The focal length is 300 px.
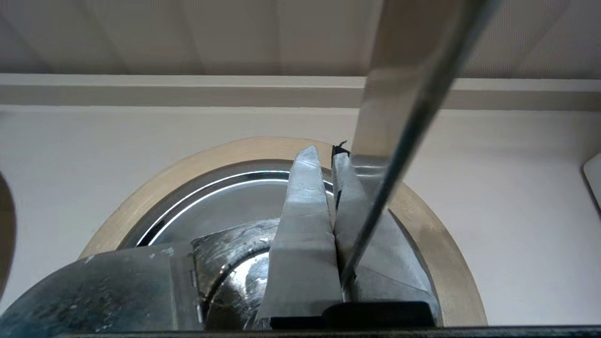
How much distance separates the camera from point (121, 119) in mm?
276

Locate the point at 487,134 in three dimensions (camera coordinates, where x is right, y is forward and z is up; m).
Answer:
(0.171, 0.278, 0.033)

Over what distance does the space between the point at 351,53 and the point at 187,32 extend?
0.14 m

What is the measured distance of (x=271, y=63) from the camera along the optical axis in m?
0.27

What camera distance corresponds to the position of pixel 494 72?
0.920ft

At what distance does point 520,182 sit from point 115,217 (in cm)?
33.1

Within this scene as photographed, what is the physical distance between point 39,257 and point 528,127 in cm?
42.1

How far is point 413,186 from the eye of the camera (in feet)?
0.83

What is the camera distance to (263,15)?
227 mm

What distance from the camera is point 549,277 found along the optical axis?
21.5cm

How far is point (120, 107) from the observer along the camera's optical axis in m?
0.28

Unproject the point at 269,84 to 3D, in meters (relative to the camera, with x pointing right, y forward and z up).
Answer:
(-0.030, 0.274, 0.077)

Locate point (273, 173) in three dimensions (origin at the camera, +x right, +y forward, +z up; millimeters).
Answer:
(-24, 254, -3)

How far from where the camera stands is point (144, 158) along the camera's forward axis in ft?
0.85

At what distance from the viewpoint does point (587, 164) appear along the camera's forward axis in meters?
0.26

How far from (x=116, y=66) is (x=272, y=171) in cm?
17.7

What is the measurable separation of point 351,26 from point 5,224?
1.009 ft
